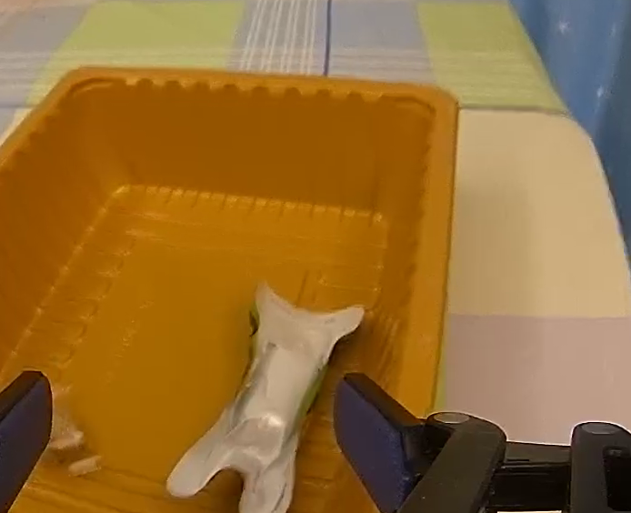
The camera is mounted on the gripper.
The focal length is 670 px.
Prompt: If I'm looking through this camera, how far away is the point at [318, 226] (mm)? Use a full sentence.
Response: From where the picture was taken, the point at [318, 226] is about 357 millimetres away.

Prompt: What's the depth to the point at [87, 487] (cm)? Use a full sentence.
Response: The point at [87, 487] appears at a camera distance of 24.7 centimetres.

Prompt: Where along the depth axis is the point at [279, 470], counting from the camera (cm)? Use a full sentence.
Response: Measured from the camera, the point at [279, 470] is 23.0 centimetres away.

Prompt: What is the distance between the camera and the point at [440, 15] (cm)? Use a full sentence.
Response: The range from the camera to the point at [440, 15] is 53.8 centimetres.

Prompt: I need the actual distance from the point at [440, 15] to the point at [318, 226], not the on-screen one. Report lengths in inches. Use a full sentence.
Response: The direct distance between the point at [440, 15] and the point at [318, 226] works out to 10.9 inches.

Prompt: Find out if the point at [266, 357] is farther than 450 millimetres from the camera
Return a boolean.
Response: false

